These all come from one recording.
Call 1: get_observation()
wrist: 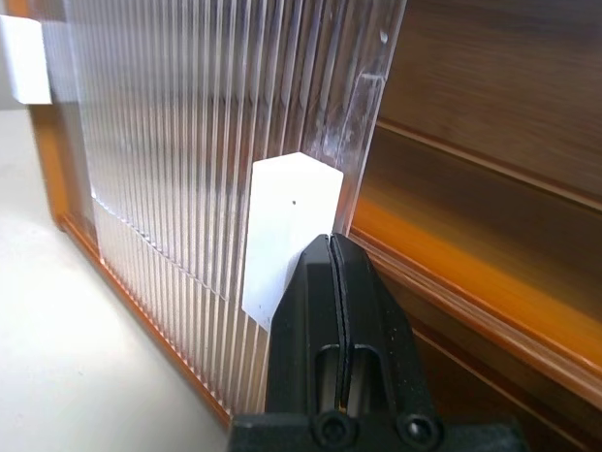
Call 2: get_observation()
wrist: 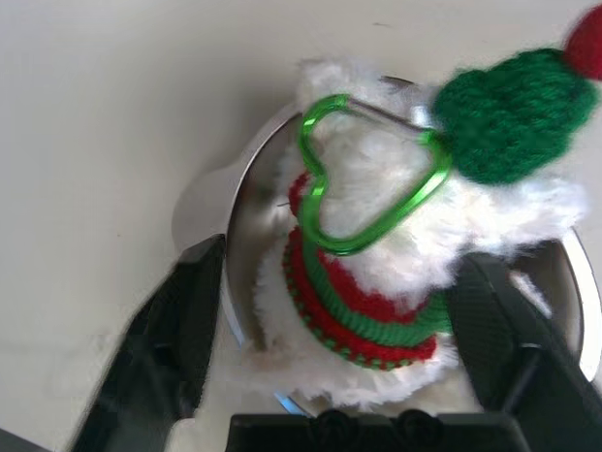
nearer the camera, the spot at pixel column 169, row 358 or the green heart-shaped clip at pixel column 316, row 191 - the spot at pixel column 169, row 358
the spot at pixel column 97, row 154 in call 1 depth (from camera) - 0.214 m
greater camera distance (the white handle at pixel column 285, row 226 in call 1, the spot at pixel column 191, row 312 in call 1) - the spot at pixel column 191, row 312 in call 1
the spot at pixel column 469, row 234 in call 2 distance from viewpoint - 0.090 m
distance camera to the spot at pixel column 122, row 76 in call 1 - 0.169 m
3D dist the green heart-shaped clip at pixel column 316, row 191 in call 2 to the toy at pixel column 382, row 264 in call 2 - 0.026 m
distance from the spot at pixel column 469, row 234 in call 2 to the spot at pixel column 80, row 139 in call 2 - 0.213 m
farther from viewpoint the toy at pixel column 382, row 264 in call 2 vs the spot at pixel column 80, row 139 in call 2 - the spot at pixel column 80, row 139 in call 2
